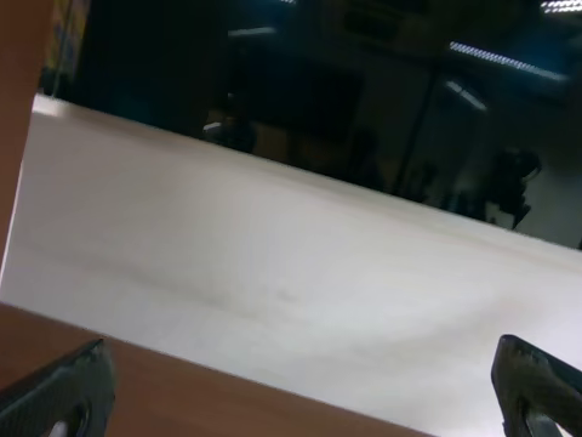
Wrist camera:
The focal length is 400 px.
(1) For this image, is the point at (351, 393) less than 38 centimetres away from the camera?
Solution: no
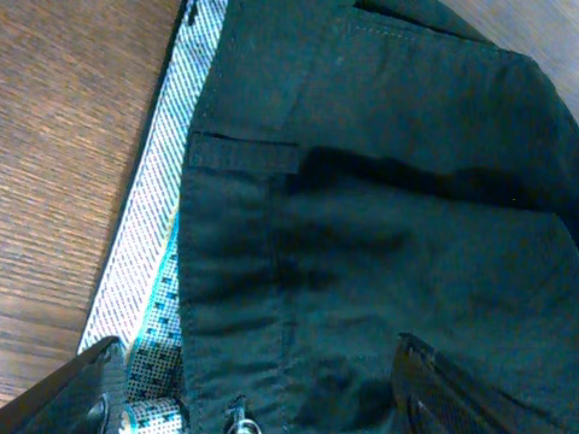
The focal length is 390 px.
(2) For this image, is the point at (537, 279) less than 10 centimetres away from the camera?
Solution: no
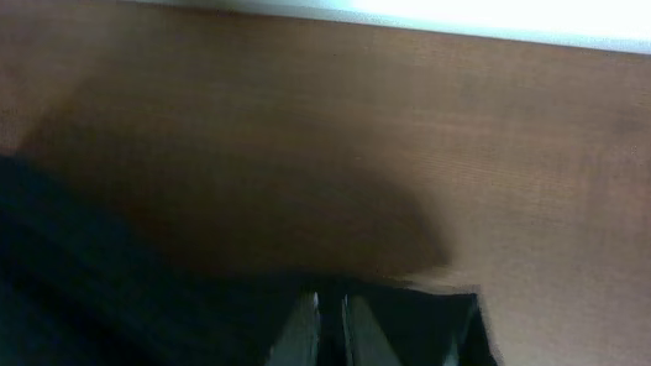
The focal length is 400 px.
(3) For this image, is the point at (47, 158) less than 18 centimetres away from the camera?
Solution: no
